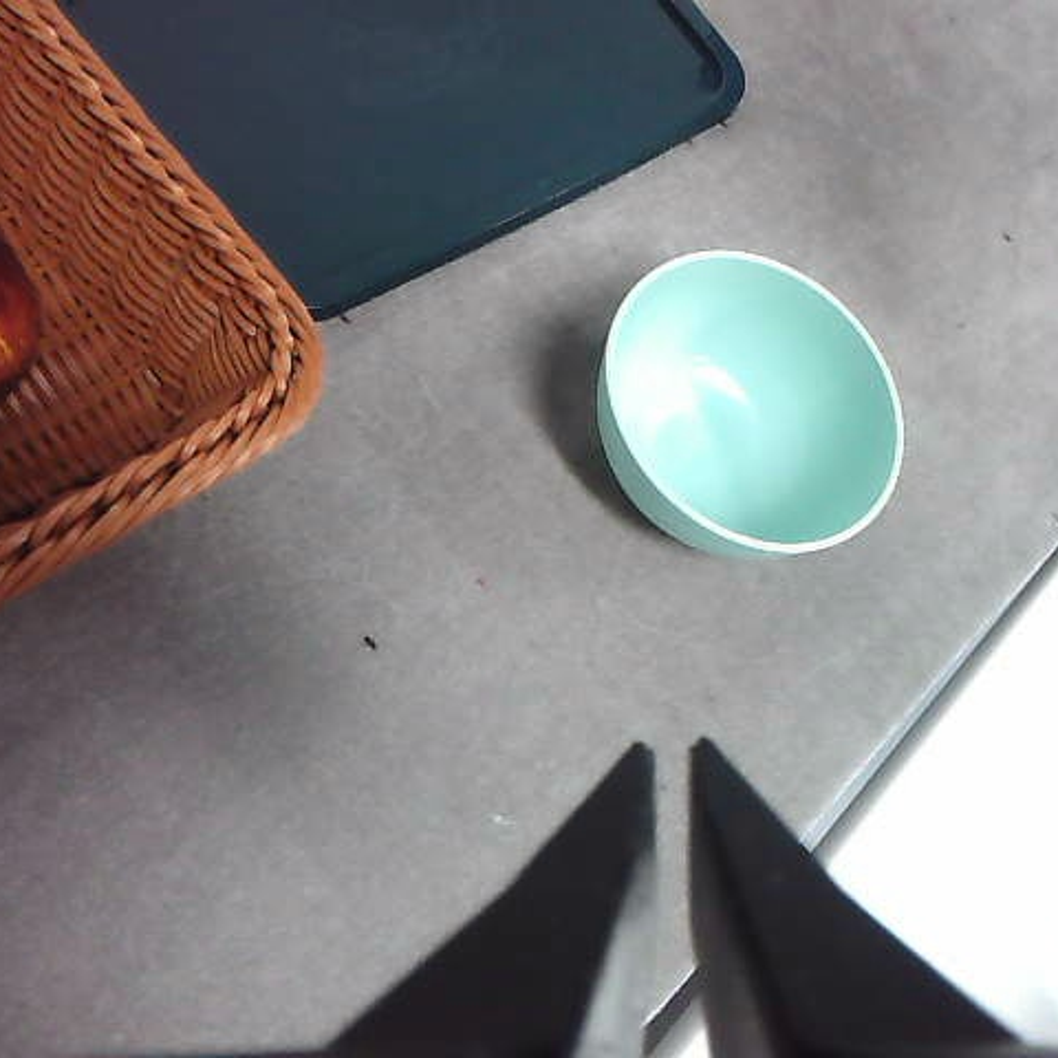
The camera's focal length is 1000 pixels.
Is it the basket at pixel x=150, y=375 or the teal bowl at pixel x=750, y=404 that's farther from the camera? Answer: The teal bowl is further.
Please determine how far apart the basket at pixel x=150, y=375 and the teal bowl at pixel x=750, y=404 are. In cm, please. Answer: Just about 22.4 cm.
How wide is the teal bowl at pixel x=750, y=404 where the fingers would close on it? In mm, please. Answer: 118 mm, roughly.
